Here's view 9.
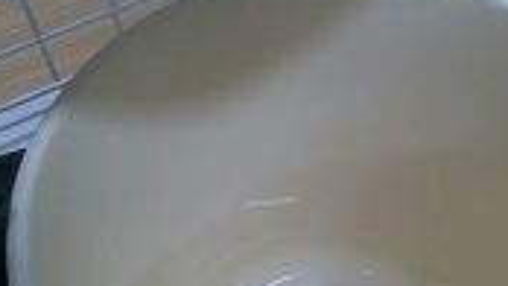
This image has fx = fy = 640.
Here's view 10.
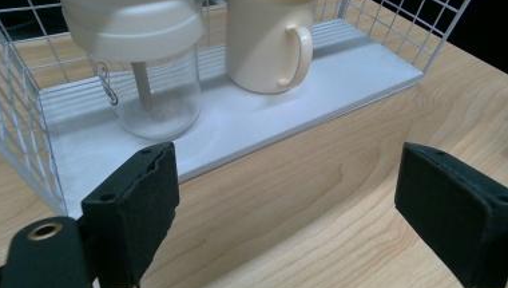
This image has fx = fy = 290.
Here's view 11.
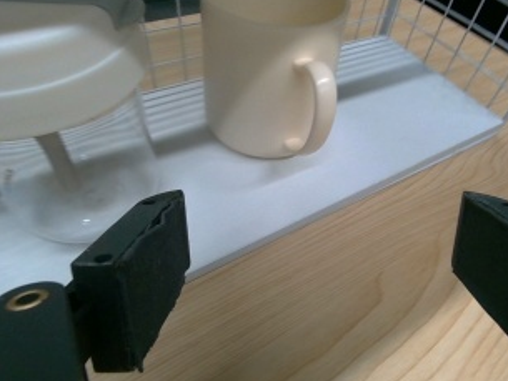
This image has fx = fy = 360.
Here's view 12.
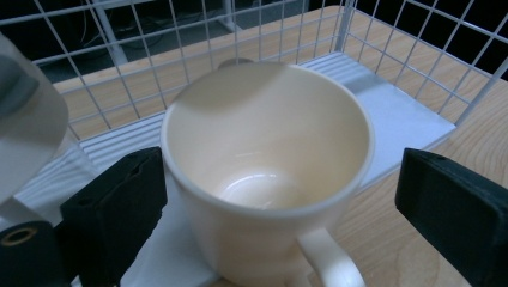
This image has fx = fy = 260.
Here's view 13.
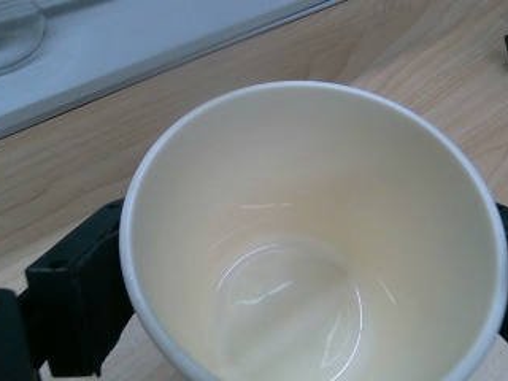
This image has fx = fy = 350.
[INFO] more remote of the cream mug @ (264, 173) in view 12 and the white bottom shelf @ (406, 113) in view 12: the white bottom shelf
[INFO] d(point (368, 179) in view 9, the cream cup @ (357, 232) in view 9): 1.2 cm
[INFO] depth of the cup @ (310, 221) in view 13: 12.1 cm
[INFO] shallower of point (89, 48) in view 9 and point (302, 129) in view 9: point (302, 129) in view 9
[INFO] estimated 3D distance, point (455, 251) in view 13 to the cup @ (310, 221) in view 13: 5.0 cm
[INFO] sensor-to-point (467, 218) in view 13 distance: 7.7 cm
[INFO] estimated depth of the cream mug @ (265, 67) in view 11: 18.5 cm
